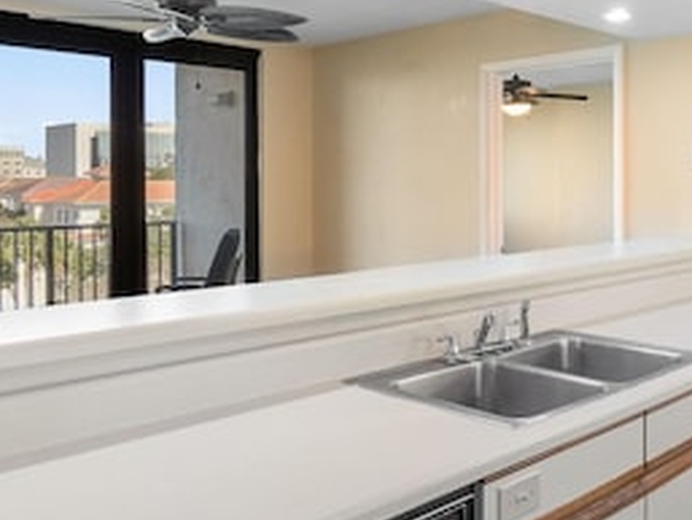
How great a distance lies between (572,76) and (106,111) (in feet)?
10.6

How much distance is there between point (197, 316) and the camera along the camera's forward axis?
1681 millimetres

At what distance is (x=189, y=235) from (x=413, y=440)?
194 inches

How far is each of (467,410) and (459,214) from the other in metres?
3.38

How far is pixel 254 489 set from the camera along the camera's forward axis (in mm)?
1327

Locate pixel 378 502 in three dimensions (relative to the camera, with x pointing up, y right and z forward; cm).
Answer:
(-37, 6, 125)

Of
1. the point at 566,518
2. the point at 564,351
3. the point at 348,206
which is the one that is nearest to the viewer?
the point at 566,518

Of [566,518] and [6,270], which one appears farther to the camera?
[6,270]

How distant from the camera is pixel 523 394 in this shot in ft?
6.78

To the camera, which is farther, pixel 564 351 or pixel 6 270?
pixel 6 270

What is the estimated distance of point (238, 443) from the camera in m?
1.56

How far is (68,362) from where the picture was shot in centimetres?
155

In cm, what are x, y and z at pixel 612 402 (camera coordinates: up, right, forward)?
(-31, 59, 165)

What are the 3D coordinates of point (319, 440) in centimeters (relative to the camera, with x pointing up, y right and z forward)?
(-33, -3, 154)

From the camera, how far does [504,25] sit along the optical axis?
452 cm

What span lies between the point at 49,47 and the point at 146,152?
90 cm

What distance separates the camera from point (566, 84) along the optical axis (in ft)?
20.7

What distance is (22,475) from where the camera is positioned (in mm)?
1478

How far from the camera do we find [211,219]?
625cm

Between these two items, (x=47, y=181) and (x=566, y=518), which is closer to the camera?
(x=566, y=518)

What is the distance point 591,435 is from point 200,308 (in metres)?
0.87

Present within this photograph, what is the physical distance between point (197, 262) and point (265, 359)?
4.61 meters

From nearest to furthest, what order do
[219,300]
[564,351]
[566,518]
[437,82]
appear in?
1. [566,518]
2. [219,300]
3. [564,351]
4. [437,82]
